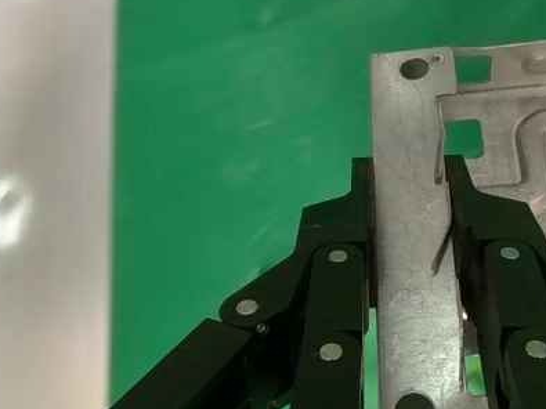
- Depth to the point at x=246, y=141, please. [m]
- Around 0.273 m
- Depth to the point at x=297, y=195, please. [m]
- Around 0.254 m
- Depth to the point at x=57, y=26, please. [m]
- Around 0.509 m
- Depth to the point at x=132, y=330, please. [m]
- Around 0.280 m
